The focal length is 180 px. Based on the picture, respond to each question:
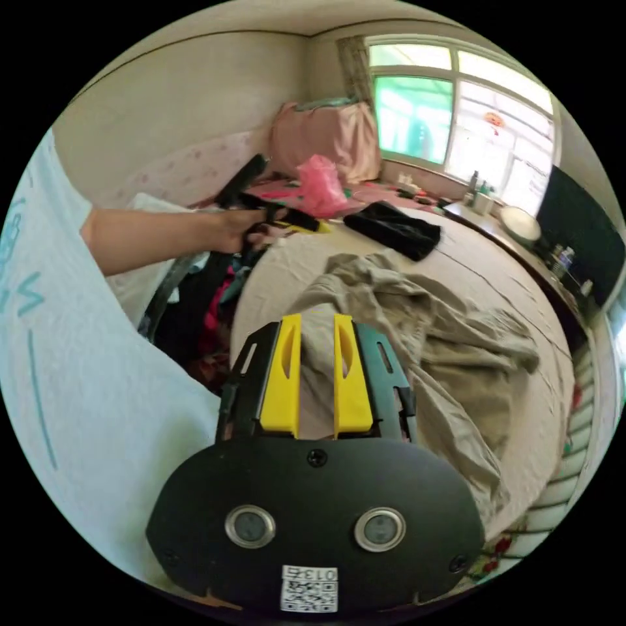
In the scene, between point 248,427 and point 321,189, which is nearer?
point 248,427

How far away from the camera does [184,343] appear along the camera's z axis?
1.156 ft

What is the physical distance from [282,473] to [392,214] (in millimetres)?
824

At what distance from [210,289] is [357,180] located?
1752 mm

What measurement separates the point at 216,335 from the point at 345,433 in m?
0.430

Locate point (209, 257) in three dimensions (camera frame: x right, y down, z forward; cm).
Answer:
(-27.7, -15.7, 42.1)

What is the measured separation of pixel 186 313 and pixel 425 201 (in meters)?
1.676

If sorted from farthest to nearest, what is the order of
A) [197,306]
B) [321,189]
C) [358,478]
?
[321,189]
[197,306]
[358,478]

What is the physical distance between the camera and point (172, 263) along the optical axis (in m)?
0.336

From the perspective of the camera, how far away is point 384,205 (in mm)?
657

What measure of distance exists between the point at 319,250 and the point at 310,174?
68.9 centimetres

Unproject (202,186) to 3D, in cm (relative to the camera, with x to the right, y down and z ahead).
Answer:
(-122.7, -142.9, 147.0)

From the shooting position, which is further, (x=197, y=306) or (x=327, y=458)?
(x=197, y=306)

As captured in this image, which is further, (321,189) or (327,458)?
(321,189)

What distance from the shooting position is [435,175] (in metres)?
1.149

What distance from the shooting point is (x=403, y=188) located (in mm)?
1255

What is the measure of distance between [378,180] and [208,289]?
2.013 metres

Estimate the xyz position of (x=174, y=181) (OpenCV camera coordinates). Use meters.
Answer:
(-1.444, -1.398, 1.224)

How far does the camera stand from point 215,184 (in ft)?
5.079

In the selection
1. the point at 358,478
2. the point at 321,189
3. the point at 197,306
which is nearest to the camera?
the point at 358,478

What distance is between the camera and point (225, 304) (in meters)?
0.444

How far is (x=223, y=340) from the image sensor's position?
413 mm

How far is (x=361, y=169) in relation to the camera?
1.376m
